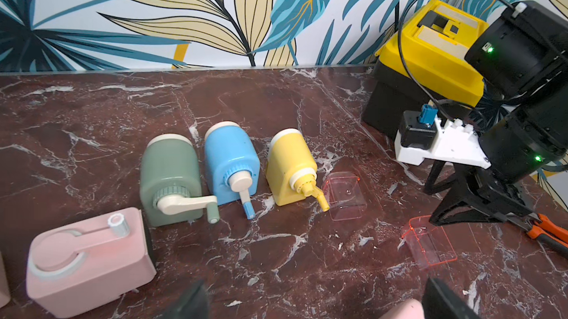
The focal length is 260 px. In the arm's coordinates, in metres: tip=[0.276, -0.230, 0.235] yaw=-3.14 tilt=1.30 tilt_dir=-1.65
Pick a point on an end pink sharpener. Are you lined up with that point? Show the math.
End pink sharpener: at (88, 260)
Where the gripper would land if lowered straight down: below the image
Error right in the image ≈ -0.148 m
Error up in the image ≈ 0.060 m
Image right, in the arm's axes = (cos(yaw), sin(yaw)) = (cos(-3.14), sin(-3.14)) = (-1.000, -0.002)
Image up, in the arm's axes = (-sin(yaw), cos(yaw)) = (0.002, -1.000)
Move = error right × image right + error up × image up = -0.148 × (-1.000, -0.002) + 0.060 × (0.002, -1.000) = (0.148, -0.060) m
Target = tip + move = (0.276, -0.230) + (0.148, -0.060) = (0.424, -0.290) m
Length of the move = √(0.148² + (-0.060)²) = 0.160 m
Lined up (within 0.02 m)? 0.160 ≥ 0.02, so no
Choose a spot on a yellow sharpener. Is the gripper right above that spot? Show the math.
Yellow sharpener: at (292, 165)
Where the gripper would land if lowered straight down: below the image
Error right in the image ≈ 0.011 m
Error up in the image ≈ 0.180 m
Image right, in the arm's axes = (cos(yaw), sin(yaw)) = (cos(-3.14), sin(-3.14)) = (-1.000, -0.002)
Image up, in the arm's axes = (-sin(yaw), cos(yaw)) = (0.002, -1.000)
Move = error right × image right + error up × image up = 0.011 × (-1.000, -0.002) + 0.180 × (0.002, -1.000) = (-0.011, -0.180) m
Target = tip + move = (0.276, -0.230) + (-0.011, -0.180) = (0.265, -0.410) m
Length of the move = √((-0.011)² + (-0.180)²) = 0.180 m
Lined up (within 0.02 m)? 0.180 ≥ 0.02, so no
